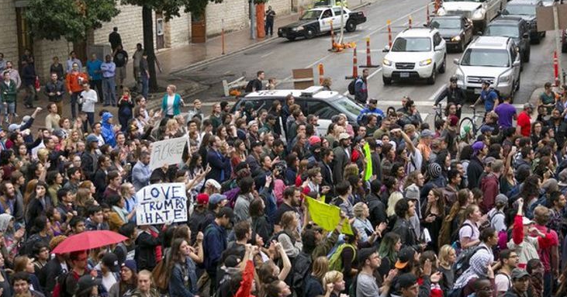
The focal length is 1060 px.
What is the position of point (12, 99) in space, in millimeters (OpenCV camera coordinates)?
(-7377, -1328, 28762)

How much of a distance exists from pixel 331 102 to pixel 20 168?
8.10 meters

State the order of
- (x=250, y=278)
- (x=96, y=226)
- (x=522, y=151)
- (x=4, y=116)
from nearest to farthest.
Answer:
(x=250, y=278)
(x=96, y=226)
(x=522, y=151)
(x=4, y=116)

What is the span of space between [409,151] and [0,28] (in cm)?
2014

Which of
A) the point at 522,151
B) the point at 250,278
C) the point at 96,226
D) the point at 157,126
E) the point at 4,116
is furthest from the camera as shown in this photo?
the point at 4,116

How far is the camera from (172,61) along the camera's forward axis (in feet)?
141

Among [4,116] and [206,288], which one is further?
[4,116]

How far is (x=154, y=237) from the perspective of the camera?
12499 mm

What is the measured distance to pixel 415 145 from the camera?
17644 mm

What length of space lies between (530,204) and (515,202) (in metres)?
0.19

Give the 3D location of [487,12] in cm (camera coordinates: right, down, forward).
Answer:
(890, -592, 4605)

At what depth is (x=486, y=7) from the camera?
45.9 meters

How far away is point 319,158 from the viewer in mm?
16341

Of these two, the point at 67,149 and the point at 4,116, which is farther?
the point at 4,116

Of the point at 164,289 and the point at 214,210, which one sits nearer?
the point at 164,289

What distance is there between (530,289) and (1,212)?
697 centimetres

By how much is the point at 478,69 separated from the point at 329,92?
27.0 ft

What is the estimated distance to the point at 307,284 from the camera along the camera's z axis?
10747 mm

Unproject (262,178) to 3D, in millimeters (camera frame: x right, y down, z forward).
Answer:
(-290, 419, 14642)

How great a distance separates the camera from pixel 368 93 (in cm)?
3293

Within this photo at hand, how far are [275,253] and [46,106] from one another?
21.7 m

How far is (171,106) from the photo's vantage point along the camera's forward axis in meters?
23.5

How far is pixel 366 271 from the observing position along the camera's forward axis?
10.5 meters
